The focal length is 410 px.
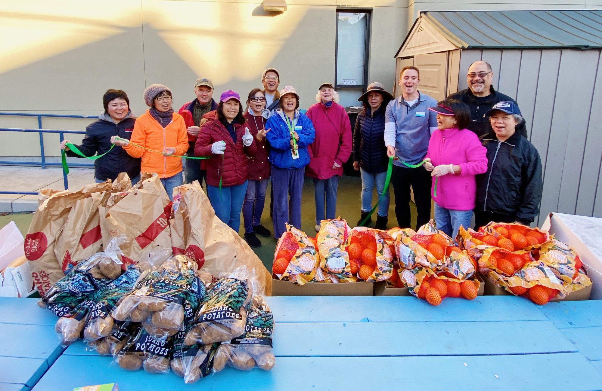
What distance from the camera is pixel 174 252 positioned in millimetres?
2389

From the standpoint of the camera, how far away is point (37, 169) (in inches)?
277

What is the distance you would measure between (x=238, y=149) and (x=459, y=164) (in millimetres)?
1994

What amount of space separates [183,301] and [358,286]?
96cm

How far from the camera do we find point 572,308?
6.82ft

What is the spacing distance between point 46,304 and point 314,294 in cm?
129

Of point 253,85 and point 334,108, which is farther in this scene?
point 253,85

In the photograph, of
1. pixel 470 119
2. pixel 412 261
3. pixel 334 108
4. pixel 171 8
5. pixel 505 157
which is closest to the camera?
pixel 412 261

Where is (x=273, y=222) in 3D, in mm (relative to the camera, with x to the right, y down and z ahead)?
(-324, 312, 4832)

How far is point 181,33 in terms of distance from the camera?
274 inches

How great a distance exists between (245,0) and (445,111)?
4.94m

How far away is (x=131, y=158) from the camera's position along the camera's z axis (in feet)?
12.9

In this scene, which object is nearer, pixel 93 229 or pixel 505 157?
pixel 93 229

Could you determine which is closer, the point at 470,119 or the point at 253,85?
the point at 470,119

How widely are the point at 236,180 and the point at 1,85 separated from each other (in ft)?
18.1

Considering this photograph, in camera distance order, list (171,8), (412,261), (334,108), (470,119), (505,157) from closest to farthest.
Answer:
(412,261)
(505,157)
(470,119)
(334,108)
(171,8)

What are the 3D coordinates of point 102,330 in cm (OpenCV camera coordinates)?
(-78, 53, 164)

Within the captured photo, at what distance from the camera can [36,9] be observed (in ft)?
22.0

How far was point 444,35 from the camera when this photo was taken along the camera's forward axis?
4.61 meters

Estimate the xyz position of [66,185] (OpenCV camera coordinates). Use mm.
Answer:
(-2740, -112, 4836)

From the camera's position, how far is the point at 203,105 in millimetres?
4641

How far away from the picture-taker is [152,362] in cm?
158

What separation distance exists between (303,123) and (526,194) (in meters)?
2.16
